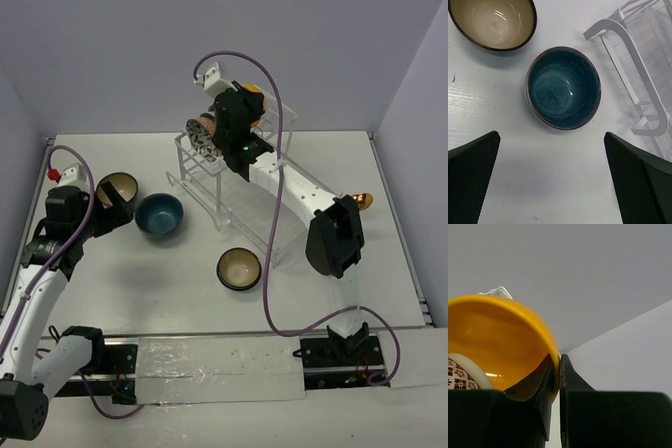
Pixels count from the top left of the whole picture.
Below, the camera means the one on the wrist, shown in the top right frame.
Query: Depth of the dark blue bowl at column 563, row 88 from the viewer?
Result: approx. 36.7 cm
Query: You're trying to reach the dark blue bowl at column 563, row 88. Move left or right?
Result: right
